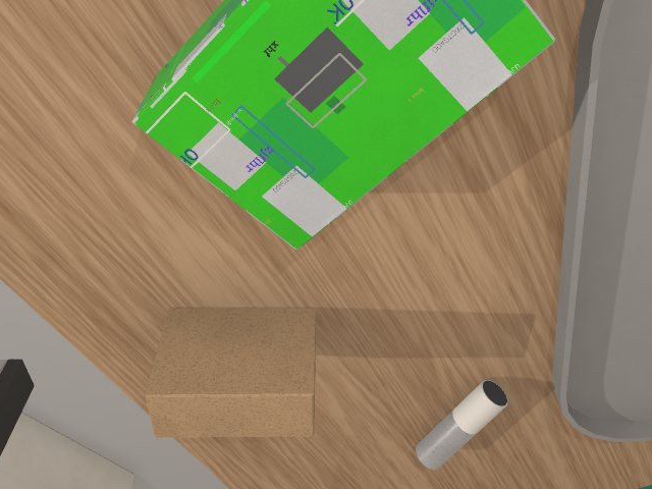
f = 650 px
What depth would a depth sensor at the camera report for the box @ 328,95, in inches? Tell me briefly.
Close to 8 in.
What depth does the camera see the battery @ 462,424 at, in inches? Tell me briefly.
Looks like 14 in.
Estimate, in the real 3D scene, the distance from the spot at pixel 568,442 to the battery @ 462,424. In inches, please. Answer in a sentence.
My estimate is 3 in.
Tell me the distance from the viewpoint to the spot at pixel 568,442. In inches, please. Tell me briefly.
Looks like 16 in.
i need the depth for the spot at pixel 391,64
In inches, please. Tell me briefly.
Close to 8 in.
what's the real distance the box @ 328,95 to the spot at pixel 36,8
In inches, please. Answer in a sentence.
I get 5 in.
